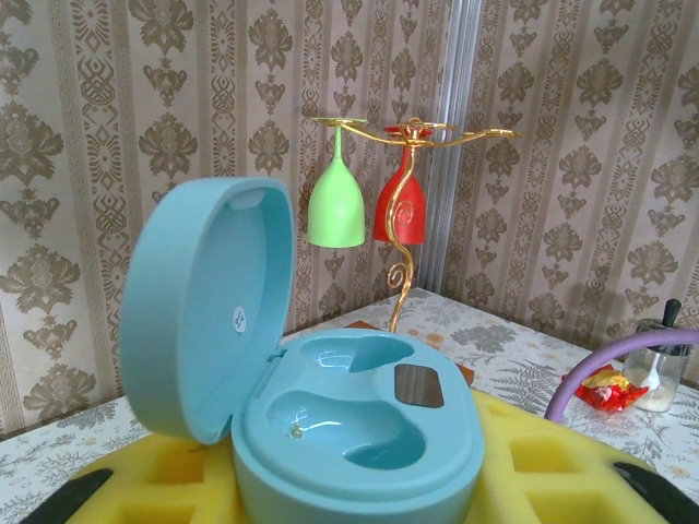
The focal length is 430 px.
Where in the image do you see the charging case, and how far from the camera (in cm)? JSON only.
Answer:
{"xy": [366, 438], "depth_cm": 6.9}

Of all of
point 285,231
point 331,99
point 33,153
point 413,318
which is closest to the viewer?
point 285,231

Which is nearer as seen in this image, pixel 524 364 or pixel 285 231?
pixel 285 231

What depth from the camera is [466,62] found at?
32.42 inches

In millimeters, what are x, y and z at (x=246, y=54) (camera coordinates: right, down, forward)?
(-135, -263, 532)

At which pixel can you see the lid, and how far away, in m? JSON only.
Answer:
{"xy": [202, 307], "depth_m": 0.069}

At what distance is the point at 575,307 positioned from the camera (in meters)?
0.77

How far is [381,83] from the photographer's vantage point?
71.9 cm

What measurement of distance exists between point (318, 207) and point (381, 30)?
33.5cm

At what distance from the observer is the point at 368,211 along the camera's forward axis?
2.572 feet

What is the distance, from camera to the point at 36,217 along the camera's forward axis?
419 mm

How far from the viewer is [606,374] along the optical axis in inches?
22.36

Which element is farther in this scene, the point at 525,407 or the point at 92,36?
the point at 525,407

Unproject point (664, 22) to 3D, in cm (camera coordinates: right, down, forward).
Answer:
(45.8, -35.4, 62.1)

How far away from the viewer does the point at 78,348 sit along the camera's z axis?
0.48 meters

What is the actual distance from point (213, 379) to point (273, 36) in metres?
0.58

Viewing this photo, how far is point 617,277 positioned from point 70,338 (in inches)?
31.68

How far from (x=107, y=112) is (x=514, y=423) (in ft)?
1.64

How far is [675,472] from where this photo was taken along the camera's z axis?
1.510 feet
